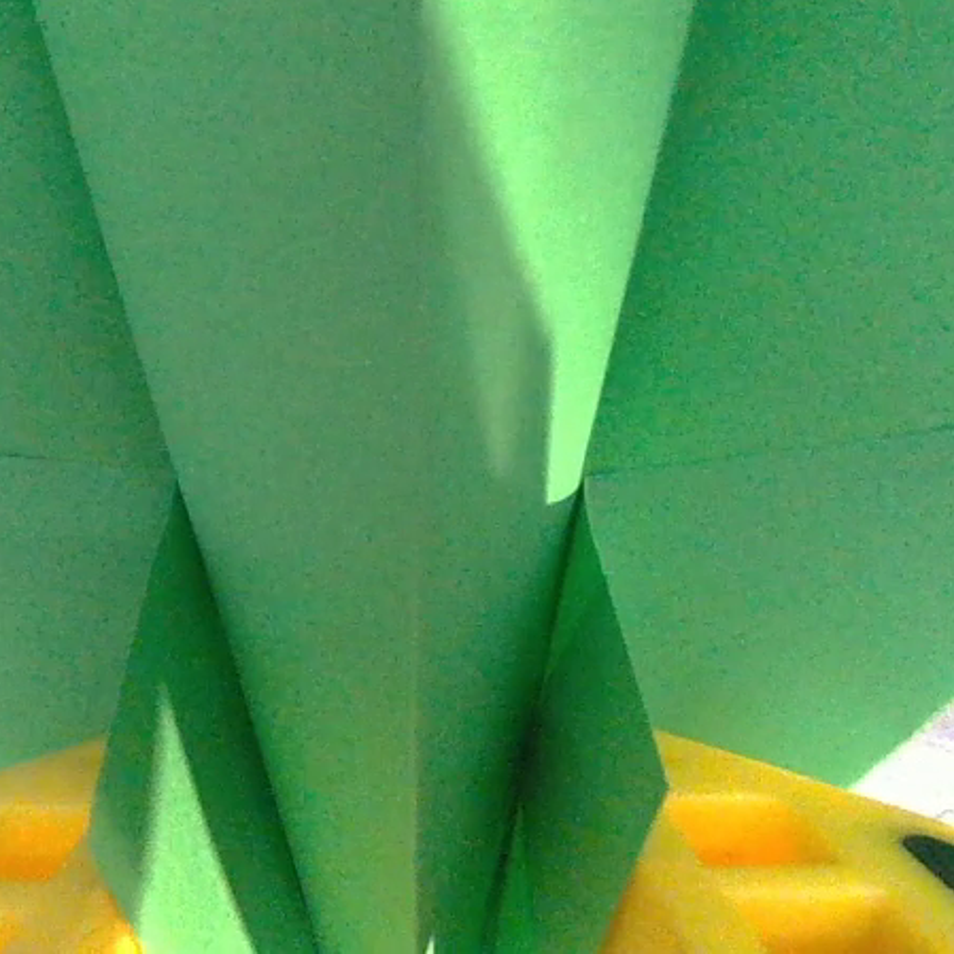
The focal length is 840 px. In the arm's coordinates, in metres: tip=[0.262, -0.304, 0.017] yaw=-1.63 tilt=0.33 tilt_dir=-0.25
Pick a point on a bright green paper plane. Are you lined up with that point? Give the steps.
Bright green paper plane: at (355, 360)
Going straight down, the gripper lands at: (377, 758)
Gap right in the picture ≈ -0.004 m
Gap up in the picture ≈ 0.045 m
Picture right, in the arm's axes = (cos(yaw), sin(yaw)) = (cos(-1.63), sin(-1.63)) = (-0.059, -0.998)
Picture up, in the arm's axes = (-sin(yaw), cos(yaw)) = (0.998, -0.059)
Move = gap right × picture right + gap up × picture up = -0.004 × (-0.059, -0.998) + 0.045 × (0.998, -0.059) = (0.045, 0.001) m
New position = tip + move = (0.262, -0.304) + (0.045, 0.001) = (0.307, -0.303) m
Distance to move = √(0.045² + 0.001²) = 0.045 m
Lined up (within 0.02 m)? 0.045 ≥ 0.02, so no
